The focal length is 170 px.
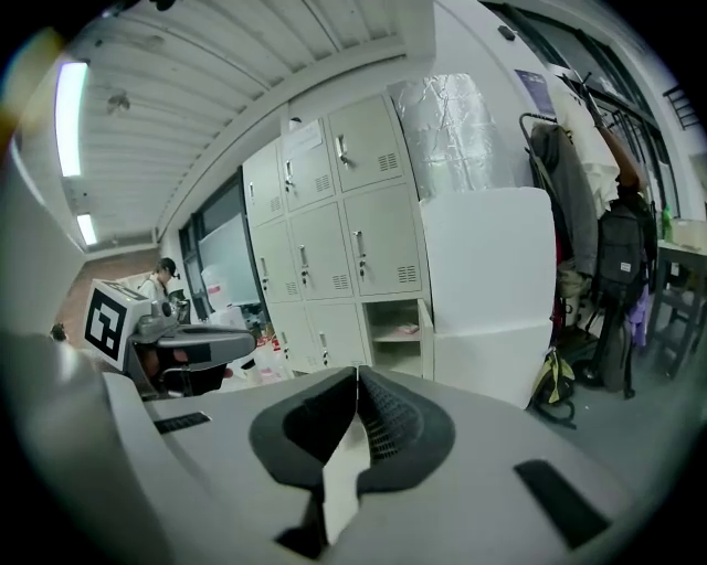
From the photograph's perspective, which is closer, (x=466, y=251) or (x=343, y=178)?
(x=466, y=251)

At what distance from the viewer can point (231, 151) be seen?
4.654 ft

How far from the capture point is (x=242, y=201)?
1776mm

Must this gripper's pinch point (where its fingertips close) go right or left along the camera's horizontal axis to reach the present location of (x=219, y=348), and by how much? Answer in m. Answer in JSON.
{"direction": "left", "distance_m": 0.134}

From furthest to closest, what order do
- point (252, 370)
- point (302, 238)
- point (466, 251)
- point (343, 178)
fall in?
point (252, 370) → point (302, 238) → point (343, 178) → point (466, 251)

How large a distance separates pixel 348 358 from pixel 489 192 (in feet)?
3.19

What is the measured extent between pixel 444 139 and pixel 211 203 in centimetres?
347.6

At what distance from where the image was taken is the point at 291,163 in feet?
2.36

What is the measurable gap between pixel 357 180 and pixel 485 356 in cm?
90.7

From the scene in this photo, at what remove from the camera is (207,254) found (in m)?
2.46

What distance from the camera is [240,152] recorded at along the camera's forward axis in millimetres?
1489

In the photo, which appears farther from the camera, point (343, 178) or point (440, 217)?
point (343, 178)

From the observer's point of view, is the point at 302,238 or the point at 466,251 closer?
the point at 466,251

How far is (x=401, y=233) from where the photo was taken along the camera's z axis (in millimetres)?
633

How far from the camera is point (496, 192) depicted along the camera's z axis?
433 mm

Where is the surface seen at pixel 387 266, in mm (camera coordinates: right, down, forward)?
(129, -75, 683)

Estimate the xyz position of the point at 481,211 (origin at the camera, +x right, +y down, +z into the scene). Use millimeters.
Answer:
(431, -253, 470)

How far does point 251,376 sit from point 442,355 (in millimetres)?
1917

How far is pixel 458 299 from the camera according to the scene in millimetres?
567

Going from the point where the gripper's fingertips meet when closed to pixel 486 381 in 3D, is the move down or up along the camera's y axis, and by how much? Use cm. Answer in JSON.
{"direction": "down", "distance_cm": 37.6}

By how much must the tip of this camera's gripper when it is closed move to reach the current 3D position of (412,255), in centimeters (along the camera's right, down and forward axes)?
(23.2, -16.9, 53.2)

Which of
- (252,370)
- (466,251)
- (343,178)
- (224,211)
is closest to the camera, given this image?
(466,251)

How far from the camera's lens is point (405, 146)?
0.54m

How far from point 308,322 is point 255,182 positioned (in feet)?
2.92

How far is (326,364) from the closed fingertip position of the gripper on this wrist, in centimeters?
93.6

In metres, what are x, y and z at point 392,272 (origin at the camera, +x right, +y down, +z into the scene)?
(0.152, -0.052, 0.680)

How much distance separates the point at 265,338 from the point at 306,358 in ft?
3.31
